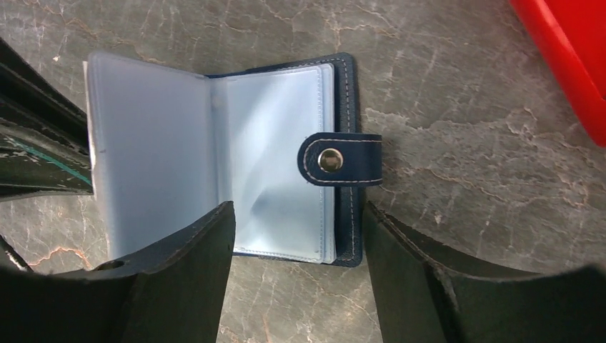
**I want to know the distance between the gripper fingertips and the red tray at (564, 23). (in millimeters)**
117 mm

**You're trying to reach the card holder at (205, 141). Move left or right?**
Left

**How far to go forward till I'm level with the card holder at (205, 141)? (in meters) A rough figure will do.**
0.04 m

